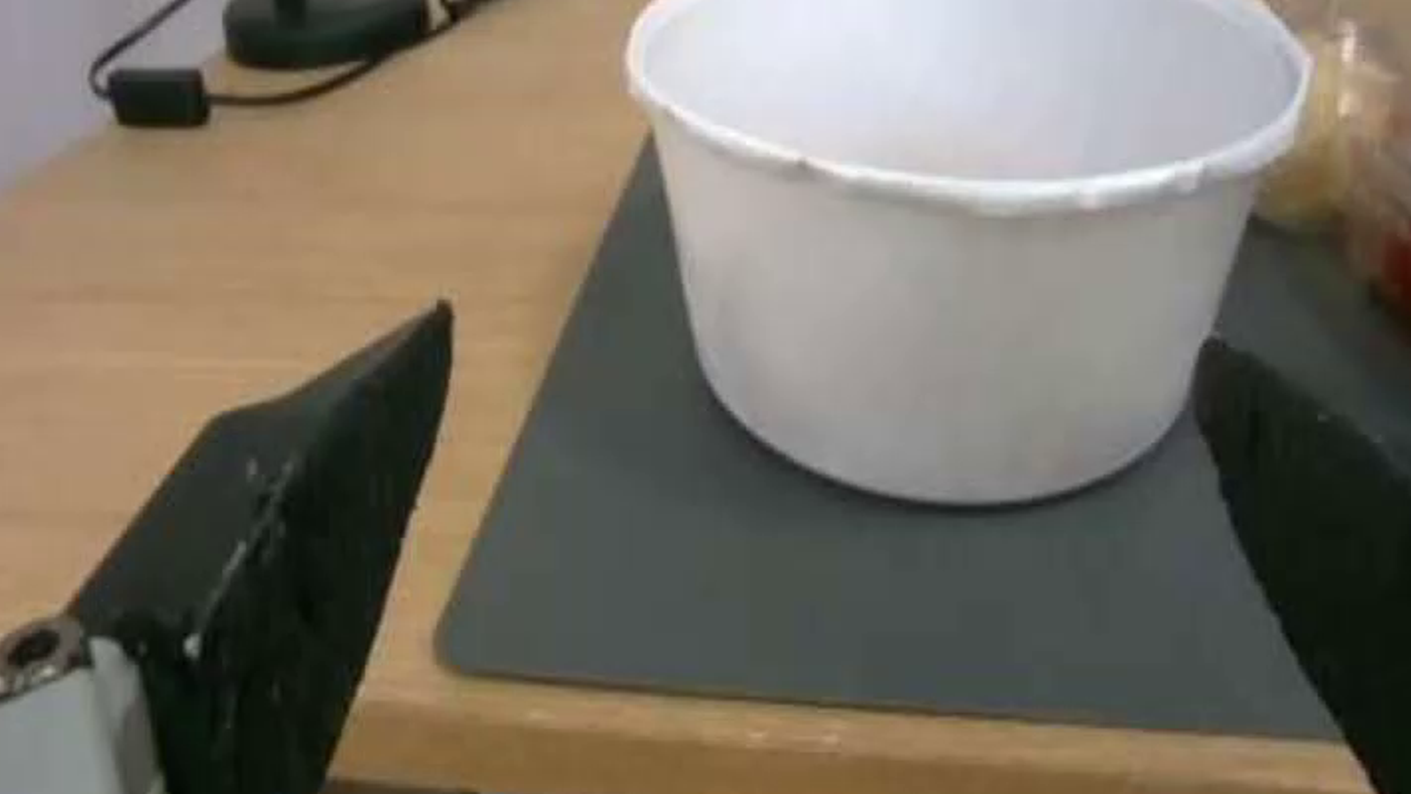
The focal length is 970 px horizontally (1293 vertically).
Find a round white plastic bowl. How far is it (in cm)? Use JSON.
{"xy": [965, 227], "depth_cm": 24.5}
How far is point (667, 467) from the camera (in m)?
0.32
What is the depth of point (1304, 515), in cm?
10.1
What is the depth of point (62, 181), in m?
0.53
